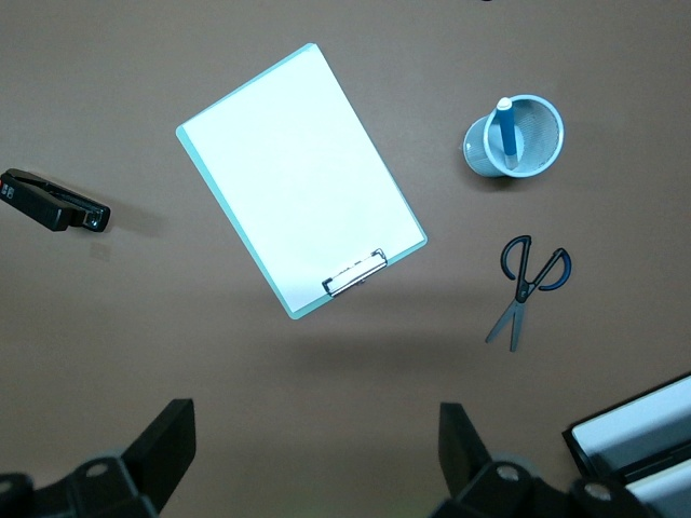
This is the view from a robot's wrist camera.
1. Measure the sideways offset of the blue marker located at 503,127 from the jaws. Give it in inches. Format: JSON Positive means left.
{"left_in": -7.5}
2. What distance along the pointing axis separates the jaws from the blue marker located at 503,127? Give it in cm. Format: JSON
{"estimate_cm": 33.1}
